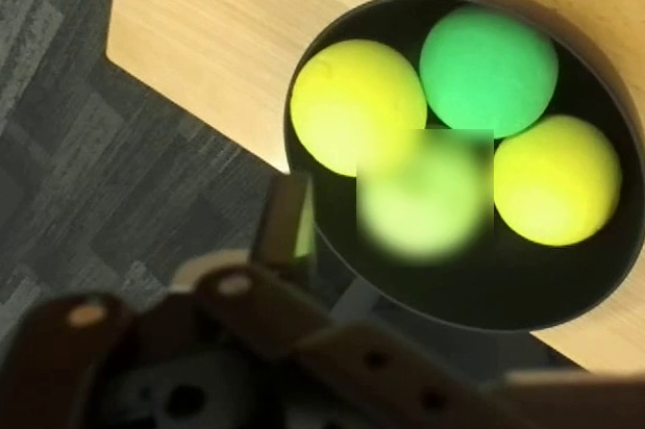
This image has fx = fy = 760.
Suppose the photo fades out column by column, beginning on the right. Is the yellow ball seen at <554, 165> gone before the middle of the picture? Yes.
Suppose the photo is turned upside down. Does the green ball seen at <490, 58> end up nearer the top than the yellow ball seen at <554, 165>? No.
